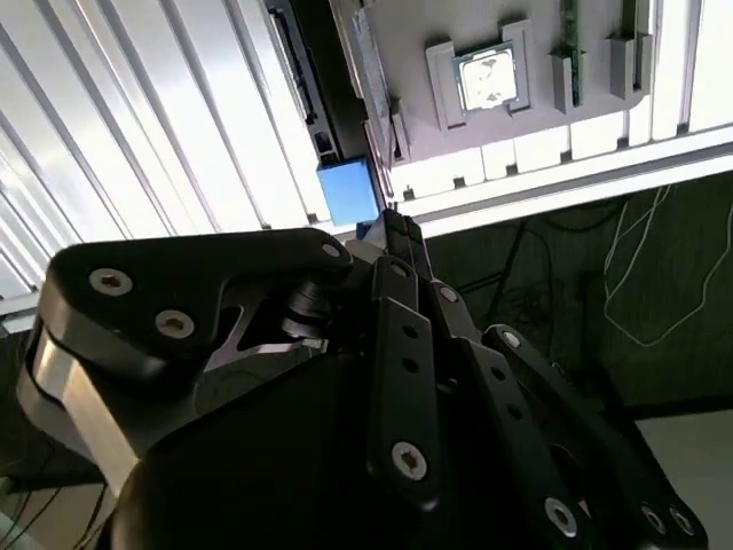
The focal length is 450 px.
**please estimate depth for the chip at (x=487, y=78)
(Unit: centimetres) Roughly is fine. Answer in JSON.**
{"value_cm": 29}

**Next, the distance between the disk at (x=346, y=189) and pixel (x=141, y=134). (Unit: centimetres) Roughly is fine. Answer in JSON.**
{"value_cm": 23}

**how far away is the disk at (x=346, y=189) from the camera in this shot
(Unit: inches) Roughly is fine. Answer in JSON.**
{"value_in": 7}

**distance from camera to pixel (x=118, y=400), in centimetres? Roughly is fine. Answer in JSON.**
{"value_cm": 7}

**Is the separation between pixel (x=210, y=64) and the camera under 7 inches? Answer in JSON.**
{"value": false}

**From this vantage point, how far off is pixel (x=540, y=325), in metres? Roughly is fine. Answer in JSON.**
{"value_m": 1.46}

